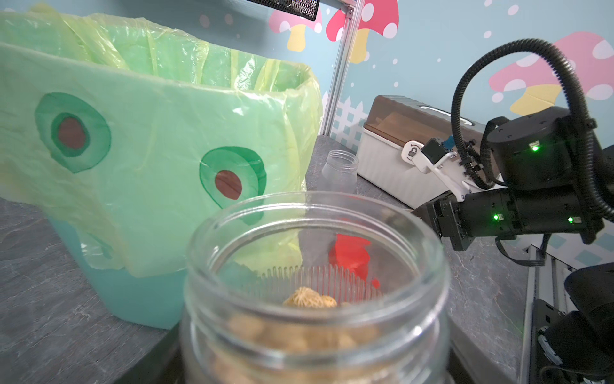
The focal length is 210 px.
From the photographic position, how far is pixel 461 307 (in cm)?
35.4

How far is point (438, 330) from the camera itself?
7.4 cm

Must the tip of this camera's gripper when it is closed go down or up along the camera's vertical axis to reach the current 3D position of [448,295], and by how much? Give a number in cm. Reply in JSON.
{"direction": "down", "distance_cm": 12.4}

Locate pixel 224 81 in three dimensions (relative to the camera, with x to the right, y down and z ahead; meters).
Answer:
(-0.109, -0.127, 0.275)

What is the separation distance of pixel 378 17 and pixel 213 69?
66.0cm

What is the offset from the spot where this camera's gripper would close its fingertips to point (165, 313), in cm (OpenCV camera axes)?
(-14.7, 7.0, 12.3)

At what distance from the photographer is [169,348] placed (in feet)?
0.210

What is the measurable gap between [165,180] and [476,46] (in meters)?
0.732

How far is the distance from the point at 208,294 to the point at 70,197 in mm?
131

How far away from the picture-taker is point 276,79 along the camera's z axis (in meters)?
0.267

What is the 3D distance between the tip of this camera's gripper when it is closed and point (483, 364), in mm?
60

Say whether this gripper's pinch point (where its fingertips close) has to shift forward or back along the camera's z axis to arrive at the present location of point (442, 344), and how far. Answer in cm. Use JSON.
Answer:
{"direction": "back", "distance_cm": 2.5}

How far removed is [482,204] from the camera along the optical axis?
0.880ft

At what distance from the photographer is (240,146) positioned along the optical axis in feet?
0.390

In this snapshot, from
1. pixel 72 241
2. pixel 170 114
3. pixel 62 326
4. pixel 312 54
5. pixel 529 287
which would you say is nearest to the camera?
pixel 170 114

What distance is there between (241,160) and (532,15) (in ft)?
2.328

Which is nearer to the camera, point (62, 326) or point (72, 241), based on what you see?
point (72, 241)

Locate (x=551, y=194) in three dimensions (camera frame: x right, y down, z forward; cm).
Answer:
(24.3, 0.8, 21.6)

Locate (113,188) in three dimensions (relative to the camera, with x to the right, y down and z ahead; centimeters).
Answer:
(-10.6, 0.1, 11.6)

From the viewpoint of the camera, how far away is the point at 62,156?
4.36 inches

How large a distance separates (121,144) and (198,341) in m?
0.095

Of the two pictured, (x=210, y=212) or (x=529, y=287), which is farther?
(x=529, y=287)

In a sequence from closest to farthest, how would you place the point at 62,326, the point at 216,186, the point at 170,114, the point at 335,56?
the point at 170,114 < the point at 216,186 < the point at 62,326 < the point at 335,56

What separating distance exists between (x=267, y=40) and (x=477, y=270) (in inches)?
28.69

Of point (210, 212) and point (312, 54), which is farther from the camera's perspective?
point (312, 54)

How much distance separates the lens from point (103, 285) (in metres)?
0.193

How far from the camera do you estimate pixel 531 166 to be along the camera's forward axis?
0.208 metres
